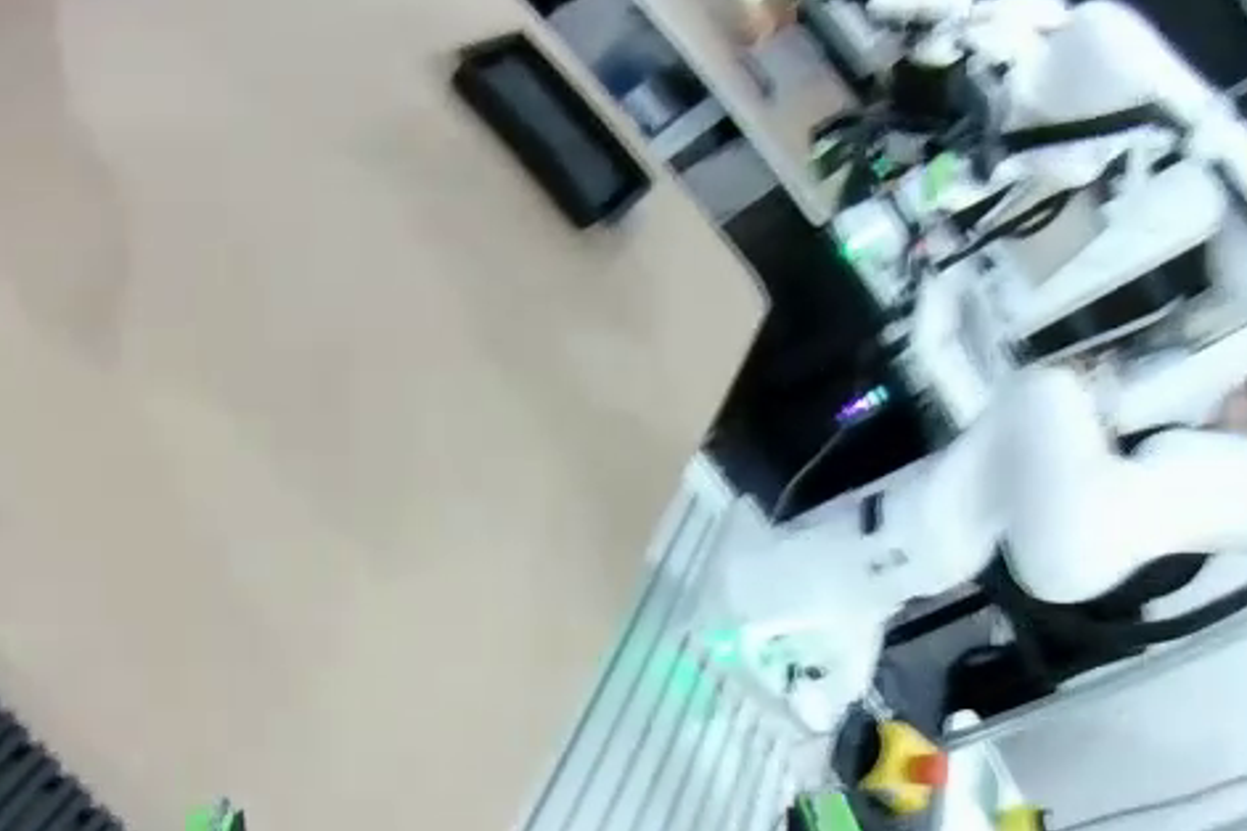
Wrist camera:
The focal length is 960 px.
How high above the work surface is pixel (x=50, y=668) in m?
Its height is 0.000 meters.
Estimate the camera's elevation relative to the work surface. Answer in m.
It's 0.350 meters up.
